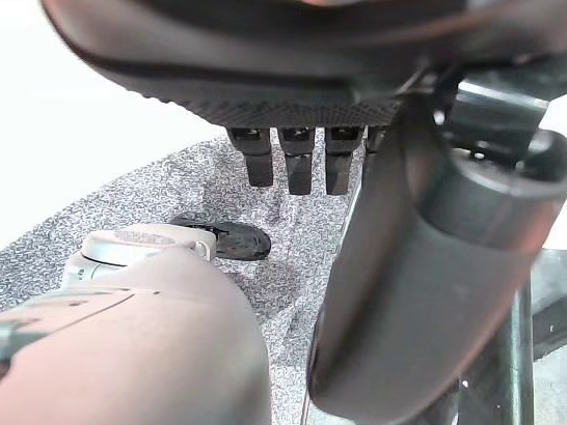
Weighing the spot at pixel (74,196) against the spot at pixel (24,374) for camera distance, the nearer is the spot at pixel (24,374).
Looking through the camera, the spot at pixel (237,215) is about 64 cm away.
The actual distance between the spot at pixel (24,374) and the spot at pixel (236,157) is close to 56 cm.
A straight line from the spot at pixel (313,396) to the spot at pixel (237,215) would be 53 cm long.
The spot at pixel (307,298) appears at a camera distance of 65 cm.
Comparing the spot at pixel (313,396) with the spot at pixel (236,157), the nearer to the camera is the spot at pixel (313,396).
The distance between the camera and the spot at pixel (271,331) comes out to 64 cm.
